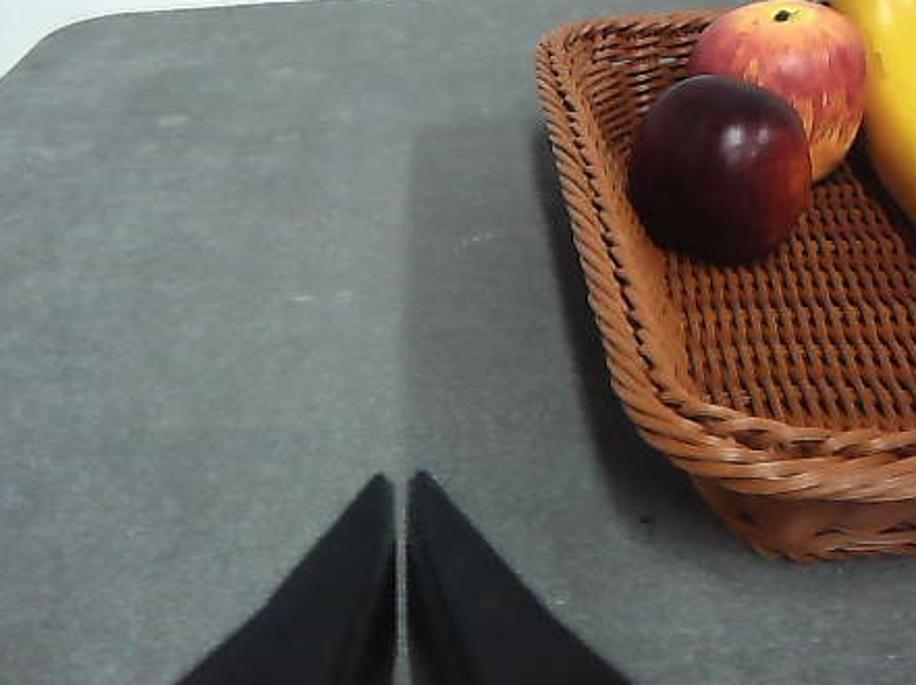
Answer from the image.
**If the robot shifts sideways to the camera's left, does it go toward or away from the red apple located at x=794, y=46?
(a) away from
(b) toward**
(a)

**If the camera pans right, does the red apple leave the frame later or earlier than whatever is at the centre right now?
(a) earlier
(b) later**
(b)

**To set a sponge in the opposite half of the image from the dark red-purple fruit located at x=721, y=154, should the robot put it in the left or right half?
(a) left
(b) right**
(a)

